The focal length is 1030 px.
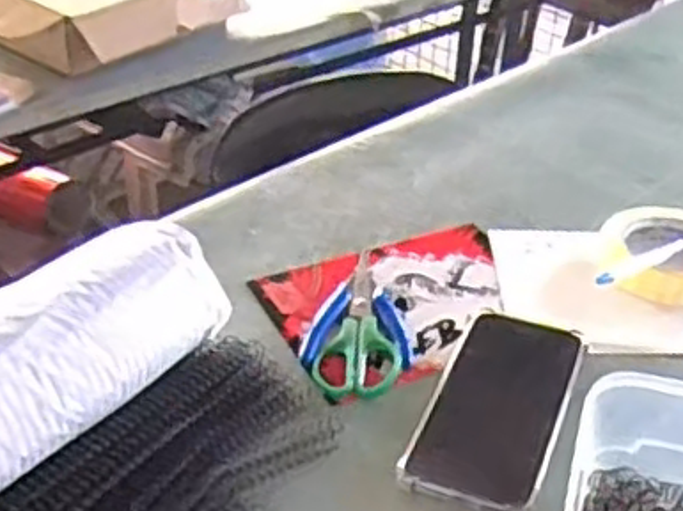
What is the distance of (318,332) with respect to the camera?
707 millimetres

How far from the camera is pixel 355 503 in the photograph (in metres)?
0.582

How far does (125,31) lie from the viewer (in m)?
1.378

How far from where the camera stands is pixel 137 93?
1.453m

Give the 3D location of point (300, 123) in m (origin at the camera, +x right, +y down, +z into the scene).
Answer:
(-0.058, -0.192, 1.508)

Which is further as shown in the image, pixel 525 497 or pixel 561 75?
pixel 561 75

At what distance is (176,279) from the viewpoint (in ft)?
2.039

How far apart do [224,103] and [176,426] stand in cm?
111.2

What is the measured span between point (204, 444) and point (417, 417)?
0.132 metres

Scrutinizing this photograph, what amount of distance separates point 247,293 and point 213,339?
3.59 inches

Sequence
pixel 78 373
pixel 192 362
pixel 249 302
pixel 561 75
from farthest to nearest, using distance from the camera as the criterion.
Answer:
pixel 561 75 → pixel 249 302 → pixel 192 362 → pixel 78 373

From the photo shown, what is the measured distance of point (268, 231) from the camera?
0.836 meters

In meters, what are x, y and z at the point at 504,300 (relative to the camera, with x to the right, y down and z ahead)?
(0.120, 0.033, 0.752)

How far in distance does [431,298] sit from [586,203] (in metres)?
0.219

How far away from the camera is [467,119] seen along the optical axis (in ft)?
3.267

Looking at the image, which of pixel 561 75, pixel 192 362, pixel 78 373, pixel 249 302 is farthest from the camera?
pixel 561 75

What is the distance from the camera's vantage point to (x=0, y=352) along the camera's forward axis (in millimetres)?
544

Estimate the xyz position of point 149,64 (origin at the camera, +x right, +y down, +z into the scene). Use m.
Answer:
(-0.263, -0.262, 1.435)

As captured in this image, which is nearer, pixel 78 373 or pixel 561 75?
pixel 78 373

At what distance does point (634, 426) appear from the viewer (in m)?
0.591

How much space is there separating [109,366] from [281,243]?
264 millimetres

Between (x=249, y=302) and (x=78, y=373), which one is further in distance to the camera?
(x=249, y=302)
